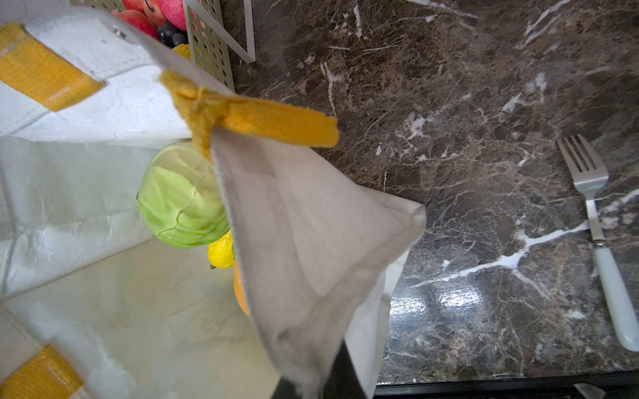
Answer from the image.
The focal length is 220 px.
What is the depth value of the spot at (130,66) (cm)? From where the picture was taken, the spot at (130,66) is about 10.1 centimetres away.
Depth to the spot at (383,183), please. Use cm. From where the picture was taken, the spot at (383,183) is about 26.8 centimetres away.
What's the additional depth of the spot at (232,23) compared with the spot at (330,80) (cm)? Relative to the camera, the spot at (232,23) is deeper than the spot at (330,80) by 4.8 centimetres.
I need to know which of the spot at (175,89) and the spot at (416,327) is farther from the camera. From the camera's viewpoint, the farther of the spot at (175,89) and the spot at (416,327) is the spot at (416,327).
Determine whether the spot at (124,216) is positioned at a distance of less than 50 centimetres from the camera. Yes
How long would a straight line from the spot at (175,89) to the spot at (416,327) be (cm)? A straight line from the spot at (175,89) to the spot at (416,327) would be 29.7 centimetres long.
